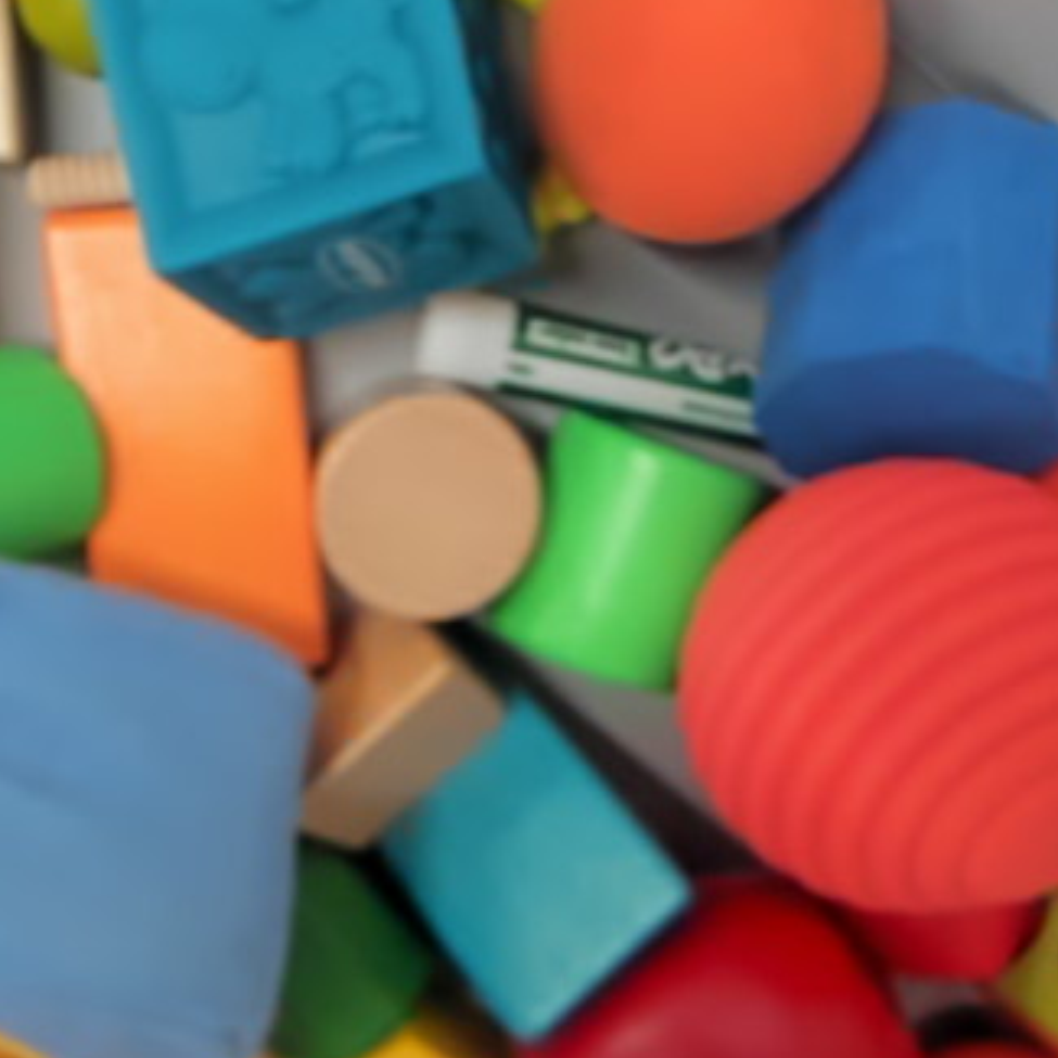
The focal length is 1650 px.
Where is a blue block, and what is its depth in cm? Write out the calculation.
Position in the image: (926, 288)
Edge pixels: (909, 454), (942, 101)
Size in pixels = √((942 − 909)² + (454 − 101)²) = 355 px
True size ≈ 6.1 cm
Distance = focal length × true size / size in pixels = 1650 × 6.1 / 355 = 28.4 cm
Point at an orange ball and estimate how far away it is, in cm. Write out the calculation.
Position in the image: (711, 69)
Edge pixels: (538, 87), (880, 87)
Size in pixels = 880 − 538 = 342 px
True size ≈ 5.6 cm
Distance = focal length × true size / size in pixels = 1650 × 5.6 / 342 = 27.0 cm
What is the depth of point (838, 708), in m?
0.269
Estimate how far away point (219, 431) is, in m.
0.320
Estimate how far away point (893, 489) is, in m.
0.283
